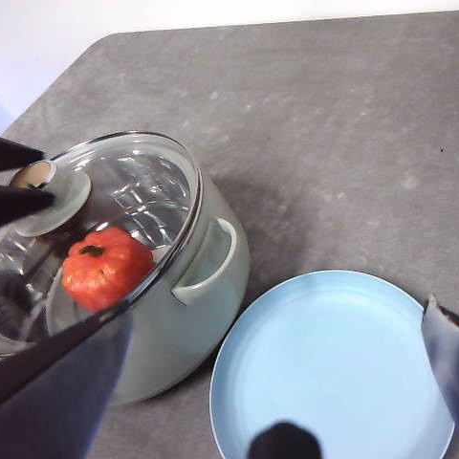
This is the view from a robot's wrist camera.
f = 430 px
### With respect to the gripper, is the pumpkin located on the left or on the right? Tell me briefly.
Left for the pumpkin.

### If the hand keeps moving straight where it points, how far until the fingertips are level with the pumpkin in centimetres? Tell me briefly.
About 22.7 cm along the axis.

